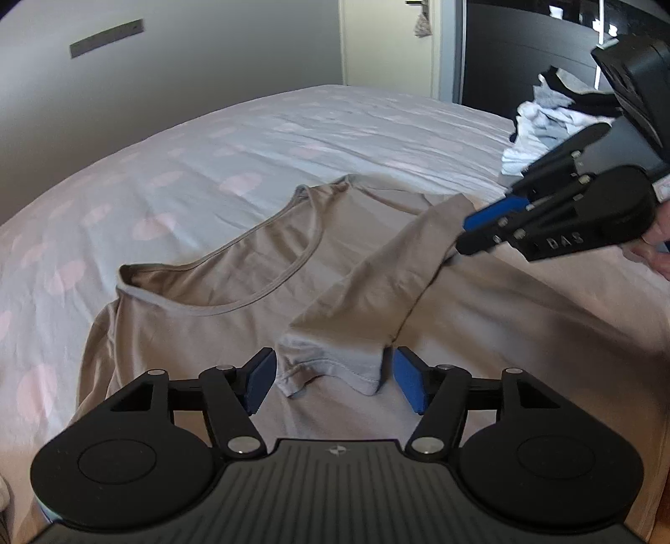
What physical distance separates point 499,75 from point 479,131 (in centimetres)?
126.4

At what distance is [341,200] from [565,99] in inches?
13.73

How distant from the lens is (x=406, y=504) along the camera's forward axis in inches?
1.66

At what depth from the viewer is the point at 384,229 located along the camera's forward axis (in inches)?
13.38

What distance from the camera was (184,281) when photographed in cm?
28.1

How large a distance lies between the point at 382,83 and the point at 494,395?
2.400m

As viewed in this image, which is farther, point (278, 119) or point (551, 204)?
point (278, 119)

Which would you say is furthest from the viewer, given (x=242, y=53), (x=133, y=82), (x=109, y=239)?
(x=242, y=53)

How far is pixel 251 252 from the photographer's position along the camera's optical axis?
318 millimetres

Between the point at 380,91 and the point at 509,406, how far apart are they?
1219 millimetres

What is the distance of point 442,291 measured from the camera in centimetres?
26.5

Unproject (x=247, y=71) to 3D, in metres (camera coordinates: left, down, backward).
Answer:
(0.564, -1.301, -1.593)

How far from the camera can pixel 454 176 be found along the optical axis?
1.452ft

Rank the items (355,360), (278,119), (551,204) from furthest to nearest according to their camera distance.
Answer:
(278,119) → (355,360) → (551,204)

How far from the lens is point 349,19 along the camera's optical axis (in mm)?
1755

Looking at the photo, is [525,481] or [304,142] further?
[304,142]

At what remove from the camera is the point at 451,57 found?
1479 millimetres

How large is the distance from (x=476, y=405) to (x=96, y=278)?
0.398 metres

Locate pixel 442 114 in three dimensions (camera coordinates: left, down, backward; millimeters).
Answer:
(-290, -452, -742)

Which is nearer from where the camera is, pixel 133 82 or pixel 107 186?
pixel 107 186

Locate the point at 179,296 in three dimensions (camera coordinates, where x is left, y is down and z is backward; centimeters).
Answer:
(14.8, 1.7, -26.8)

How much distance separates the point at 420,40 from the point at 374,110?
1.403 metres

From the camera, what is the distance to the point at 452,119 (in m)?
0.696
